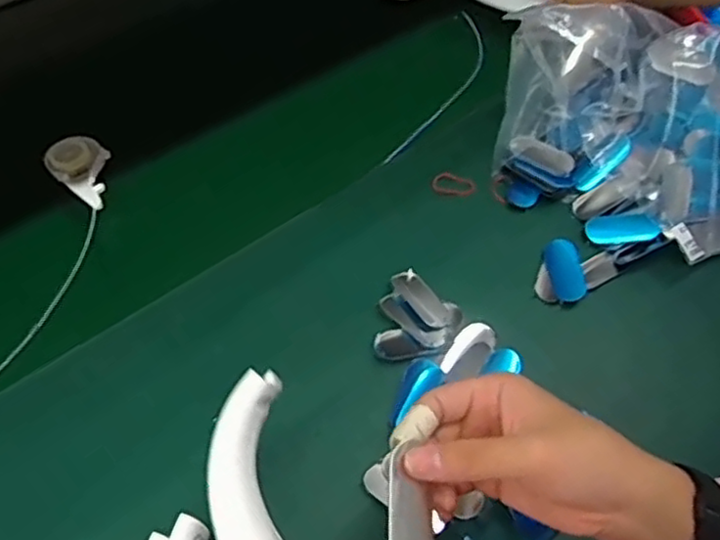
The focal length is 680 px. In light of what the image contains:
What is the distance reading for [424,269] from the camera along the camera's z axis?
1.878 ft

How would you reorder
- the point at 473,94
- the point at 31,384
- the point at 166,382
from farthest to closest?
the point at 473,94
the point at 166,382
the point at 31,384

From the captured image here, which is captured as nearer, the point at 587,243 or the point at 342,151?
the point at 587,243

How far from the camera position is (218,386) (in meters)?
0.561

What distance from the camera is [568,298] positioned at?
0.517 meters

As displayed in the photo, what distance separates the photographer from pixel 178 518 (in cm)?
37.8

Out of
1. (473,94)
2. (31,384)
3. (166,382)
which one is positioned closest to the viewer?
(31,384)

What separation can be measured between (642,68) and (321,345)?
34.7 cm

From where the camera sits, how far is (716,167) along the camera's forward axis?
542 mm

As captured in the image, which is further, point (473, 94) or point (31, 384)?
point (473, 94)

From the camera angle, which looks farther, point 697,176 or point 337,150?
point 337,150

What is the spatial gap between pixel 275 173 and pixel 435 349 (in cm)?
35.0

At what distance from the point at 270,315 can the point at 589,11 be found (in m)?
0.350

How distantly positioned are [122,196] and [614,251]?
20.46 inches

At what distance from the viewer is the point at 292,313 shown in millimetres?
586

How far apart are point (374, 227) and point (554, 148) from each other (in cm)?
17.7

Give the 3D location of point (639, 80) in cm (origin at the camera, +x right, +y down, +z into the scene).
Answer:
(22.3, -15.1, 53.7)

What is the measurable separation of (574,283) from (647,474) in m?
0.221

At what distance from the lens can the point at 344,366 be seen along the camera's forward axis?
0.590 meters

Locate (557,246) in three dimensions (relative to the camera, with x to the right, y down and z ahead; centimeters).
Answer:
(16.1, -2.0, 54.7)

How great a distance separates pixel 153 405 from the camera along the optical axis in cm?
53.4

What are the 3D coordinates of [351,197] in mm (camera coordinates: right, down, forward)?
(-6, -61, 576)

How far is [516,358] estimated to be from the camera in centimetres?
47.9
